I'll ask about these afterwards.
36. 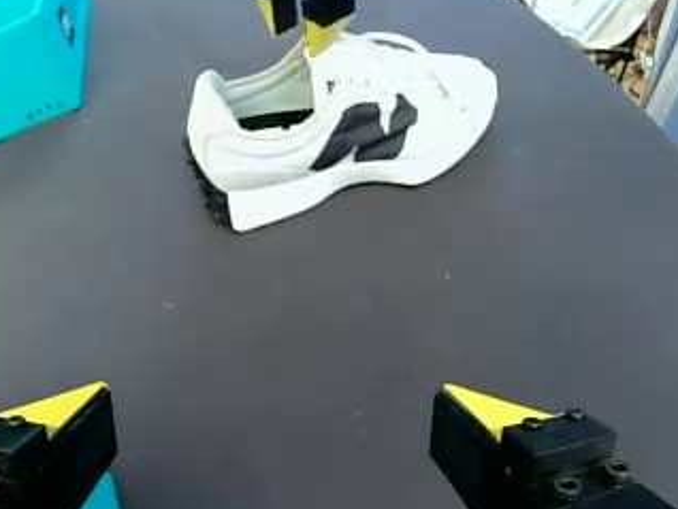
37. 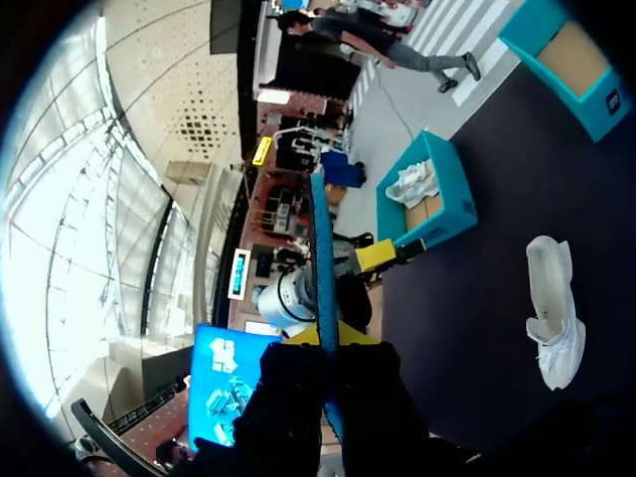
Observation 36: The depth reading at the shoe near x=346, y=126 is 318 millimeters.
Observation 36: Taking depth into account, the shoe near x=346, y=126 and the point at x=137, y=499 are 300 millimeters apart.
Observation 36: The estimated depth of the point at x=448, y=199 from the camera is 379 millimeters.
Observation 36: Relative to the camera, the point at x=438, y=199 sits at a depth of 379 millimeters.
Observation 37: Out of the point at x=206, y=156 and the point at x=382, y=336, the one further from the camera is the point at x=206, y=156.
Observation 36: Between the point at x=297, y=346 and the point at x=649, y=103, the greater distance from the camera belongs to the point at x=649, y=103.
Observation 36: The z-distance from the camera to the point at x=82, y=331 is 309 millimeters.
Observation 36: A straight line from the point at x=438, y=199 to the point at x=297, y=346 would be 173 millimeters long.
